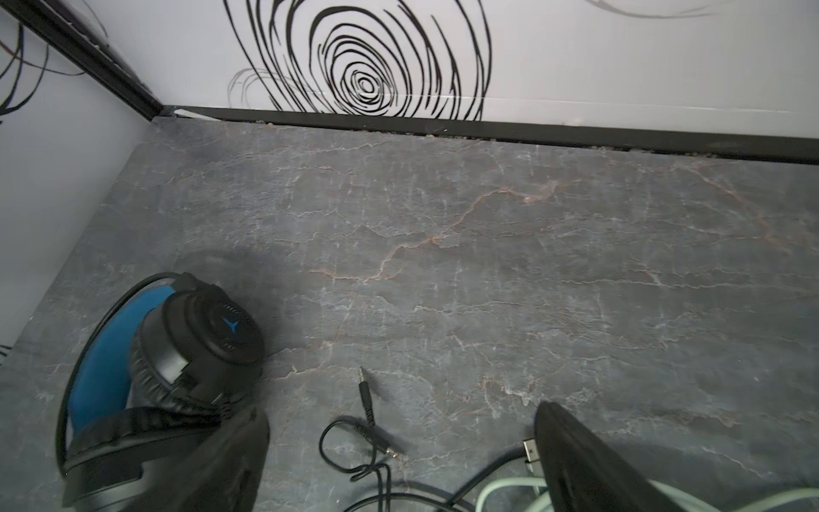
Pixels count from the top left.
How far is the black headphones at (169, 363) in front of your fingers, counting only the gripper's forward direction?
9.2 centimeters.

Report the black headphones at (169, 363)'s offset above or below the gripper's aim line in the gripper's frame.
7.1 centimeters down.

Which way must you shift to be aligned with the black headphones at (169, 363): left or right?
Left.

